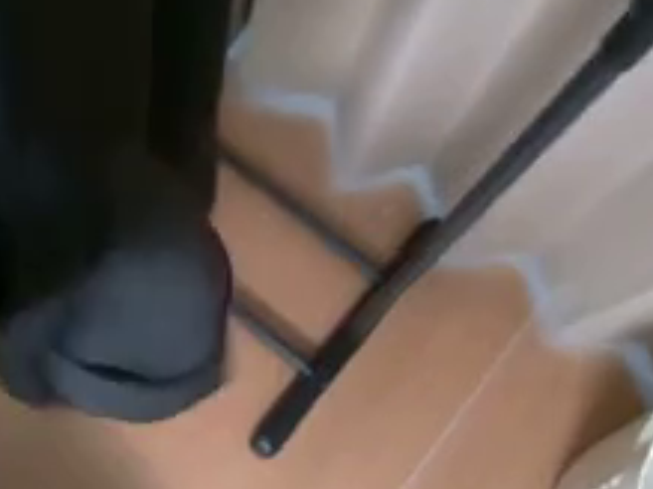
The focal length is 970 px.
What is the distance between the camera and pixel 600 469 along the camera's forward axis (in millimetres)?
1181

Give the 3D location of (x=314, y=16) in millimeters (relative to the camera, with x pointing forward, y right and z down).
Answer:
(1189, -15, -278)

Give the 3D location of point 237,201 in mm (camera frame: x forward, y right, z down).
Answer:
(1367, -126, -60)

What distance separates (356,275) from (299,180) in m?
0.162

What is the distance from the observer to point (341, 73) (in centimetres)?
130.5

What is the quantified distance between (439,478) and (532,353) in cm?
23.1

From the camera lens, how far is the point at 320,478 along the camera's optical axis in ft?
4.142

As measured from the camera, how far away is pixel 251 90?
1.408 metres

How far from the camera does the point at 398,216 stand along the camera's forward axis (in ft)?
4.625

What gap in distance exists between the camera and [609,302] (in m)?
1.243

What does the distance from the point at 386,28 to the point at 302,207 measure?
1.175ft

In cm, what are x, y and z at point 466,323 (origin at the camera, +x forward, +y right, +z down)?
(138.4, 19.9, 11.3)

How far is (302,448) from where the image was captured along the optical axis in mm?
1271

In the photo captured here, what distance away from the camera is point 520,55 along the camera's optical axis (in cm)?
105.9

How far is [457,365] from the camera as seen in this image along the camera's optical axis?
4.459 feet

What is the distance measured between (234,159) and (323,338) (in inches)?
11.29

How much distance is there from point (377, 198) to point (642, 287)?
0.408 meters
